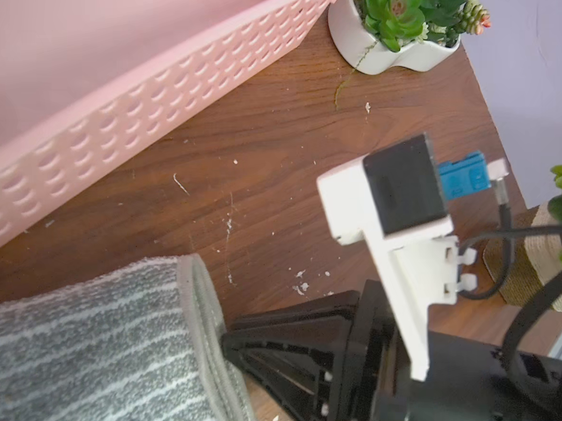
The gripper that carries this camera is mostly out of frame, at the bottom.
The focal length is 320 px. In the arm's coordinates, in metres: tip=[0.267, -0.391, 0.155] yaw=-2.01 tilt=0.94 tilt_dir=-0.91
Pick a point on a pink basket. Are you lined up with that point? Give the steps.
Pink basket: pixel (17, 70)
Where the gripper would land if lowered vertically: (201, 387)
Offset right in the picture ≈ -0.116 m
Offset up in the picture ≈ 0.163 m
Picture right, in the arm's axes = (cos(yaw), sin(yaw)) = (cos(-2.01), sin(-2.01)) = (-0.425, -0.905)
Picture up, in the arm's axes = (-sin(yaw), cos(yaw)) = (0.905, -0.425)
Move = offset right * picture right + offset up * picture up = -0.116 * (-0.425, -0.905) + 0.163 * (0.905, -0.425) = (0.197, 0.036) m
New position = tip + move = (0.267, -0.391) + (0.197, 0.036) = (0.464, -0.355) m
Length of the move = sqrt(0.197^2 + 0.036^2) = 0.200 m
Lined up (within 0.02 m)? 0.200 >= 0.02, so no
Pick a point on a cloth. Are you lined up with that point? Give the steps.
Cloth: pixel (81, 398)
Where the gripper would land if lowered vertically: (201, 387)
Offset right in the picture ≈ -0.055 m
Offset up in the picture ≈ -0.003 m
Picture right, in the arm's axes = (cos(yaw), sin(yaw)) = (cos(-2.01), sin(-2.01)) = (-0.425, -0.905)
Picture up, in the arm's axes = (-sin(yaw), cos(yaw)) = (0.905, -0.425)
Move = offset right * picture right + offset up * picture up = -0.055 * (-0.425, -0.905) + (-0.003) * (0.905, -0.425) = (0.021, 0.051) m
New position = tip + move = (0.267, -0.391) + (0.021, 0.051) = (0.288, -0.340) m
Length of the move = sqrt(0.021^2 + 0.051^2) = 0.055 m
Lined up (within 0.02 m)? 0.055 >= 0.02, so no
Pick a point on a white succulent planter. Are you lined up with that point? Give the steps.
White succulent planter: pixel (380, 56)
Where the gripper would land if lowered vertically: (201, 387)
Offset right in the picture ≈ 0.133 m
Offset up in the picture ≈ 0.259 m
Picture right, in the arm's axes = (cos(yaw), sin(yaw)) = (cos(-2.01), sin(-2.01)) = (-0.425, -0.905)
Picture up, in the arm's axes = (-sin(yaw), cos(yaw)) = (0.905, -0.425)
Move = offset right * picture right + offset up * picture up = 0.133 * (-0.425, -0.905) + 0.259 * (0.905, -0.425) = (0.178, -0.230) m
New position = tip + move = (0.267, -0.391) + (0.178, -0.230) = (0.445, -0.621) m
Length of the move = sqrt(0.178^2 + (-0.230)^2) = 0.291 m
Lined up (within 0.02 m)? 0.291 >= 0.02, so no
